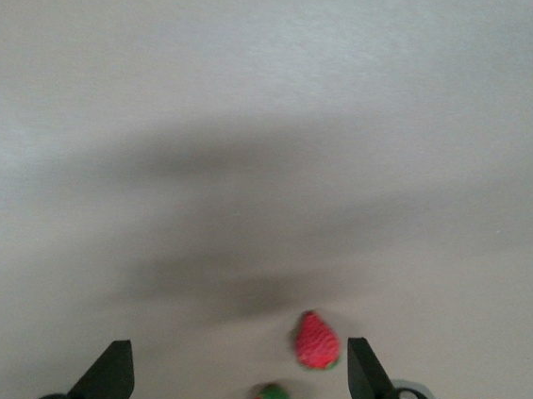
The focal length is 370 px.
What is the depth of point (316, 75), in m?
0.211
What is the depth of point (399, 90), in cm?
21.3
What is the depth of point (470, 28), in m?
0.203
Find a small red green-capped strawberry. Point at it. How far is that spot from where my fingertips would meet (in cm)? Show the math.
Where the fingertips would meet: at (241, 342), depth ~ 16.4 cm
Small red green-capped strawberry: at (316, 340), depth ~ 24.5 cm
Forward = object depth - fingertip depth = 24.5 - 16.4 = 8.1 cm
Right of the fingertips ~ 4.5 cm
Down from the fingertips ~ 2.8 cm
Straight-line distance = sqrt(forward**2 + right**2 + down**2) = sqrt(8.1**2 + 4.5**2 + 2.8**2) = 9.7 cm
